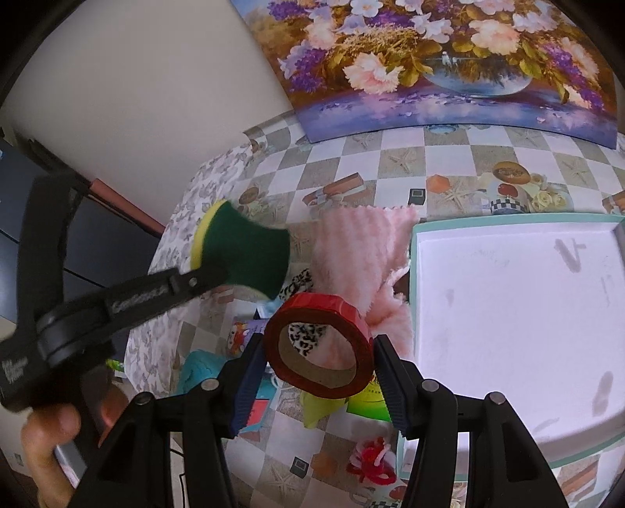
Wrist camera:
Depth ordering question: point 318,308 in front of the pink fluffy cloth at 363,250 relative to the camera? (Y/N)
Y
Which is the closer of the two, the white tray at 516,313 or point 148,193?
The white tray at 516,313
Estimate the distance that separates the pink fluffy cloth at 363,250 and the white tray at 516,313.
16 cm
